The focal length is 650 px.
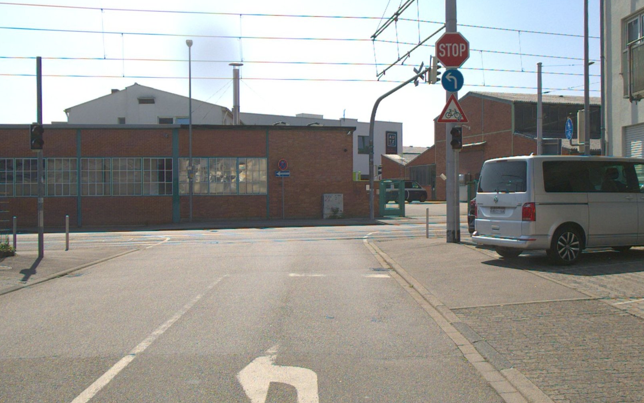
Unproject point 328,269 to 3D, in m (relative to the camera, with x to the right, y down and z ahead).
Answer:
(0.13, 1.31, 13.12)

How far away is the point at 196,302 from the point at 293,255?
6911 mm

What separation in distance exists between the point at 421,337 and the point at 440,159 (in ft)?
174

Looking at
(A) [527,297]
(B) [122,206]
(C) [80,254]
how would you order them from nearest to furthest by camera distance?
(A) [527,297] → (C) [80,254] → (B) [122,206]

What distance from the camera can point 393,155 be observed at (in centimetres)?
7112

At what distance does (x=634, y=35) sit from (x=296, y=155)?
2219 cm

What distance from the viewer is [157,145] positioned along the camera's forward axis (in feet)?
116

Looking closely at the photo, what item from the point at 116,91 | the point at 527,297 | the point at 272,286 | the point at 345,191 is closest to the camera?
the point at 527,297

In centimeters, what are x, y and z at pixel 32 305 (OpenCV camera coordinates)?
(-409, 140, 921)

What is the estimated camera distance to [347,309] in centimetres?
849

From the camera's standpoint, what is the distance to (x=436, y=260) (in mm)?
13496

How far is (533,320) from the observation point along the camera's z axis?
740cm

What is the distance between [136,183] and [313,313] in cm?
2926

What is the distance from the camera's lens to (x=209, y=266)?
13372mm

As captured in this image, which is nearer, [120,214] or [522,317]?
[522,317]

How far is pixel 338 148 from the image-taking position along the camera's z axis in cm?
3746

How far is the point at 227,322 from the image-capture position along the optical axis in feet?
24.8

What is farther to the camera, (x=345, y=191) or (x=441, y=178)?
(x=441, y=178)

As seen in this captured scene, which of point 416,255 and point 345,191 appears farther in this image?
point 345,191

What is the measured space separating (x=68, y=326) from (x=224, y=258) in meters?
7.77

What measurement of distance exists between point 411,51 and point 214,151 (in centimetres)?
1770

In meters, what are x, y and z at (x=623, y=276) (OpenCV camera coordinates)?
(4.66, 1.10, 9.93)

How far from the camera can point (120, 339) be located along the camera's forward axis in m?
6.59
